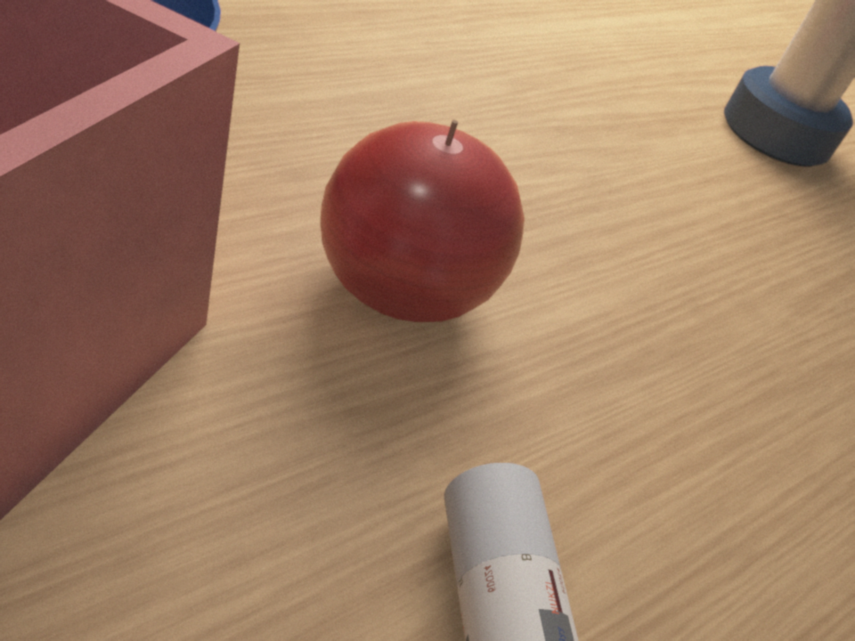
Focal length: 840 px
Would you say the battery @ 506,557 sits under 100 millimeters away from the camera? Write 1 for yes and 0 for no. 0
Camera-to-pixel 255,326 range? About 335 millimeters
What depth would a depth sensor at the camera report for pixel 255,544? About 268 millimeters
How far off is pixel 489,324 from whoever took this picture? About 373 millimeters
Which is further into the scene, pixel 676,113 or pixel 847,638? Pixel 676,113
